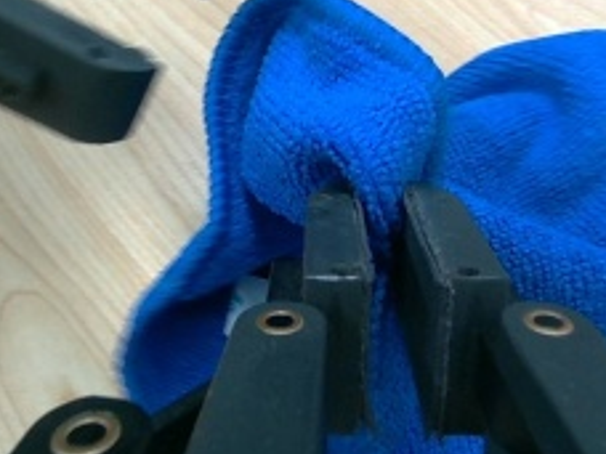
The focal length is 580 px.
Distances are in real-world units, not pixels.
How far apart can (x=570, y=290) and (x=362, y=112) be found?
4.8 centimetres

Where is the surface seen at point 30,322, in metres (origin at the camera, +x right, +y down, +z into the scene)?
(-0.083, 0.029, 0.181)

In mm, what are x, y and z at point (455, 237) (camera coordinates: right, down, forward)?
(22, 1, 82)

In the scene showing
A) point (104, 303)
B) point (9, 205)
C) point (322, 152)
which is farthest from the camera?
point (9, 205)

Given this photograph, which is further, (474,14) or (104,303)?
(474,14)

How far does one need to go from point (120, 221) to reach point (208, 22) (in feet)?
0.37

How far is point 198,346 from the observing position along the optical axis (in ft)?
0.43

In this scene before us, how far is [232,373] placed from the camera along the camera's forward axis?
6.0 centimetres

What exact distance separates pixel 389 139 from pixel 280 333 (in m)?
0.04

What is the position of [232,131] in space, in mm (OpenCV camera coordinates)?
(-14, -20, 118)

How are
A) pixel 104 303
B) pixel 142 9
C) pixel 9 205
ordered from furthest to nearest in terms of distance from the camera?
pixel 142 9, pixel 9 205, pixel 104 303

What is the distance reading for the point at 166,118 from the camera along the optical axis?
22.9 cm

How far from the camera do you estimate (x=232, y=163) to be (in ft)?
0.38

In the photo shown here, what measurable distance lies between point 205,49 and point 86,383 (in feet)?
0.49

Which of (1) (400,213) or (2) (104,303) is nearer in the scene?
(1) (400,213)

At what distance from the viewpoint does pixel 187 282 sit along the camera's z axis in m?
0.12

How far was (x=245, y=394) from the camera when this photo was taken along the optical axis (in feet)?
0.19

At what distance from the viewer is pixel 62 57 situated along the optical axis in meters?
0.11

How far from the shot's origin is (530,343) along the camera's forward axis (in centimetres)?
6.4

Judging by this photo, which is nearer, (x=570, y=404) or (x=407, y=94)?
(x=570, y=404)

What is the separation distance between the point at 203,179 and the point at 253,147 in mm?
106

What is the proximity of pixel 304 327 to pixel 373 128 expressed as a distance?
0.132 feet

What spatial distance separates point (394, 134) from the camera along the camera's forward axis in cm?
9.4
